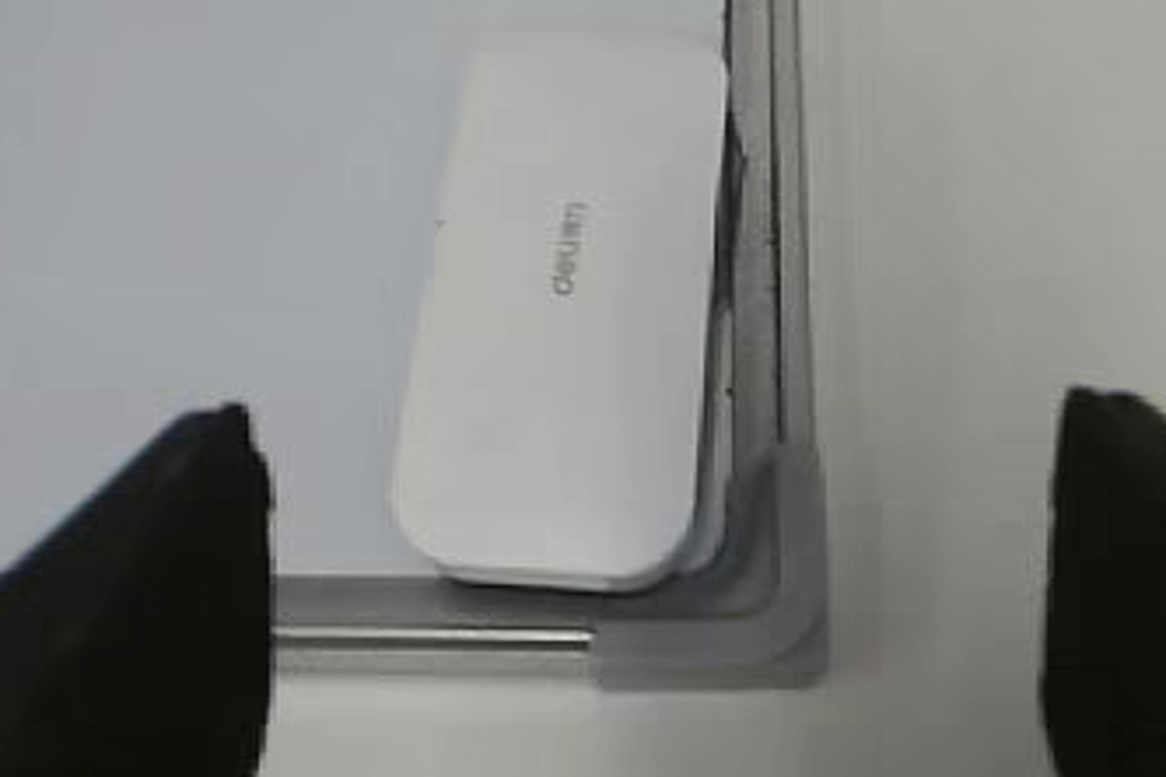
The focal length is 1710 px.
Edge to edge, how wide is the eraser at (561, 320)?
Answer:
Probably around 2.3 in.
In this picture, how far from the camera is the eraser at (561, 320)?
Answer:
It's roughly 13.6 in from the lens.
